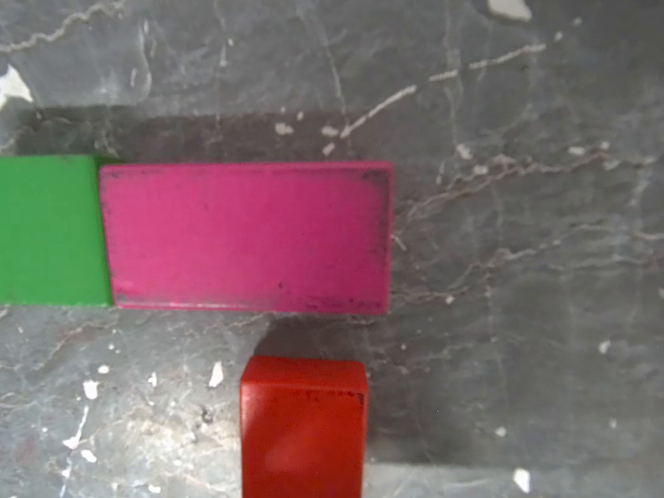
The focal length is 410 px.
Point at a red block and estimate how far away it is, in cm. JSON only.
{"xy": [304, 398], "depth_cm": 8.5}
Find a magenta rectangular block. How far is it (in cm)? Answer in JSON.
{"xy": [243, 235], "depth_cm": 8.5}
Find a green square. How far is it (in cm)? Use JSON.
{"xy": [39, 209], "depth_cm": 8.8}
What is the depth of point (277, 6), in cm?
8.8
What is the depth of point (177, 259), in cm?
8.8
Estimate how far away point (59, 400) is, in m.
0.117
